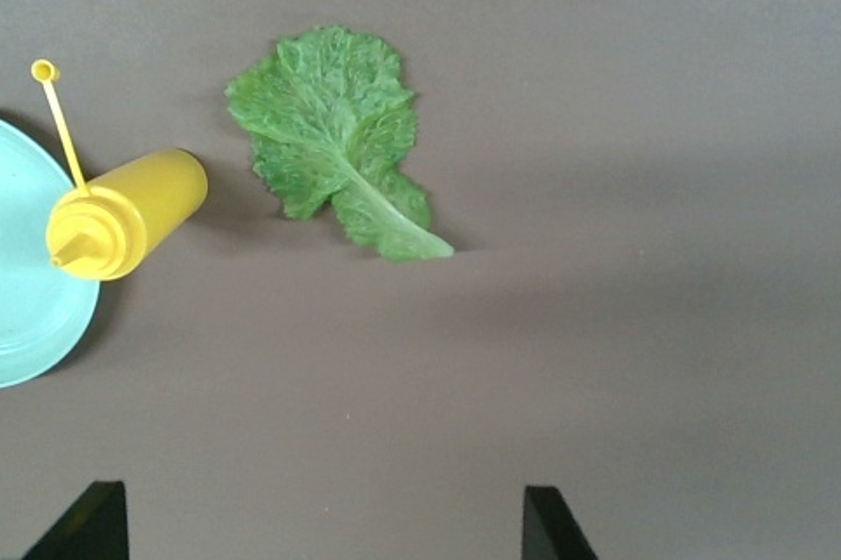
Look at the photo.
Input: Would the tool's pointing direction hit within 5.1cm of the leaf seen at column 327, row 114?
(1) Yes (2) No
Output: (2) No
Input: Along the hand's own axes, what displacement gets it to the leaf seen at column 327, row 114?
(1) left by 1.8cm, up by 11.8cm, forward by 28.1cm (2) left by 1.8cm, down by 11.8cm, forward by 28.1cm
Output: (1) left by 1.8cm, up by 11.8cm, forward by 28.1cm
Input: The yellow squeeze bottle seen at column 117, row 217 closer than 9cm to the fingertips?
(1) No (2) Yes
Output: (1) No
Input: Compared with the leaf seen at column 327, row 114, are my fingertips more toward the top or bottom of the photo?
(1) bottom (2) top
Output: (1) bottom
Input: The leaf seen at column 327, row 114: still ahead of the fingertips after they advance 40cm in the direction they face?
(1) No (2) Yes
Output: (1) No
